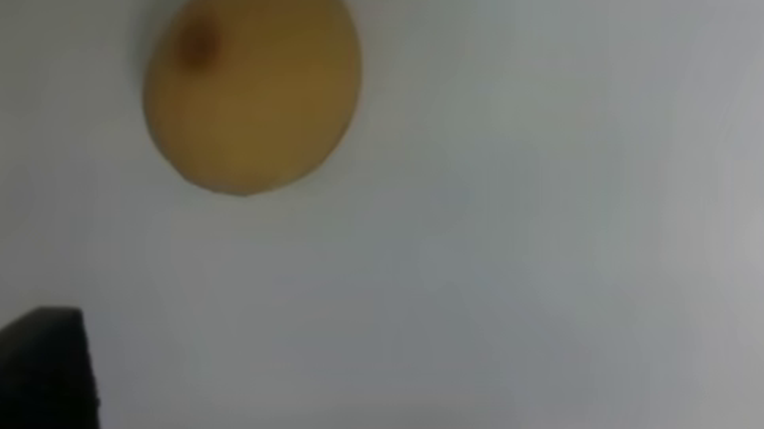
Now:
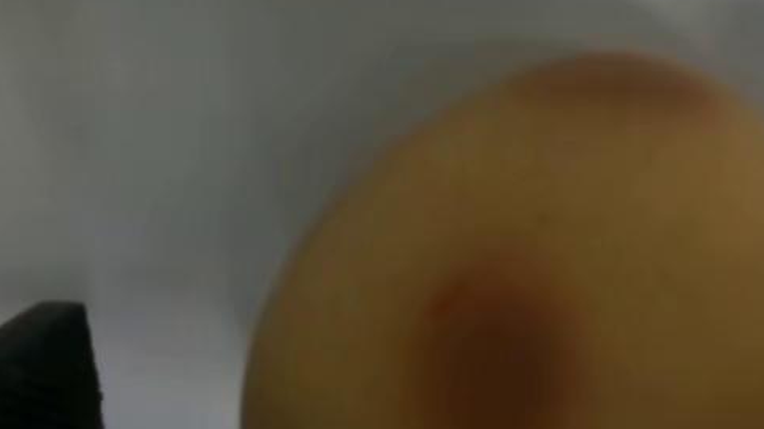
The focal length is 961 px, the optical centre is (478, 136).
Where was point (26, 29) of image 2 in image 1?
[90, 35]
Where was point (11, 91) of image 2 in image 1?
[87, 60]
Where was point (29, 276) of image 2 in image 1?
[102, 138]
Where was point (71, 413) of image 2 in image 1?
on the gripper
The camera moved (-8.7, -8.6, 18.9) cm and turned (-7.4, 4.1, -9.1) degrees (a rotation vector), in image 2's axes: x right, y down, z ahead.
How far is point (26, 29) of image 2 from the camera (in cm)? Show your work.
In image 1: (90, 35)
Lens distortion: small
Without the rotation = (90, 35) rotated by (7.4, -4.1, 9.1) degrees = (28, -168)
Shift in y = -168 − 29 = -197 px
Pixels from centre = -168 − 136 = -304 px
Depth = (focal length × move down − pixels from centre × move ahead) / shift = (961 × (-8.6) − (-304) × 18.9) / (-197) = (-8264.6 − (-5745.6)) / (-197) = -2519 / (-197) = 12.8 cm
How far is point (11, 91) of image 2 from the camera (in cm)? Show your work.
In image 1: (87, 60)
Lens distortion: small
Without the rotation = (87, 60) rotated by (7.4, -4.1, 9.1) degrees = (22, -142)
Shift in y = -142 − 91 = -233 px
Pixels from centre = -142 − 136 = -278 px
Depth = (focal length × move down − pixels from centre × move ahead) / shift = (961 × (-8.6) − (-278) × 18.9) / (-233) = (-8264.6 − (-5254.2)) / (-233) = -3010.4 / (-233) = 12.9 cm
